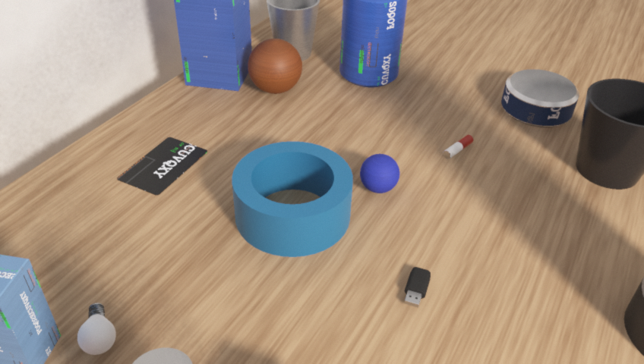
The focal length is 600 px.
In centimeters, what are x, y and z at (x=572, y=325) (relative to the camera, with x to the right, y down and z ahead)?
(20.4, 11.7, 48.6)

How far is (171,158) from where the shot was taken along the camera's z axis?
641 millimetres

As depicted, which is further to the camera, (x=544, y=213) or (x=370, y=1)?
(x=370, y=1)

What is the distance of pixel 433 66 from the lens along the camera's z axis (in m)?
0.815

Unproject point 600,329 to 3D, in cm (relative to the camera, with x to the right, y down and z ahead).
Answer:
(22.5, 11.9, 48.4)

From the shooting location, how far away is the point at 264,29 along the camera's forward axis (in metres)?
0.887

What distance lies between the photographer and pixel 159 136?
0.673 metres

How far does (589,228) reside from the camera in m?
0.575

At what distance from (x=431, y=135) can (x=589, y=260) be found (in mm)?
225

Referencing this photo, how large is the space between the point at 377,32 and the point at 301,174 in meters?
0.225

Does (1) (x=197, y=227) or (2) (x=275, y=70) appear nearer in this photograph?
(1) (x=197, y=227)

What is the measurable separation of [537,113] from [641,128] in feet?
0.478

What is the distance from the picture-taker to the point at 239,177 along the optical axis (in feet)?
1.785

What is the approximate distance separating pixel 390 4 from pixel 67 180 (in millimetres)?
405

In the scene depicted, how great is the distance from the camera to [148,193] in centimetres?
59.7

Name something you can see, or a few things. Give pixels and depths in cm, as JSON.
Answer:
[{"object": "cup", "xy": [295, 23], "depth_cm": 76.9}, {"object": "battery", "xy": [458, 146], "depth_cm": 65.6}]

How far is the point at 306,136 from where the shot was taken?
0.679 metres
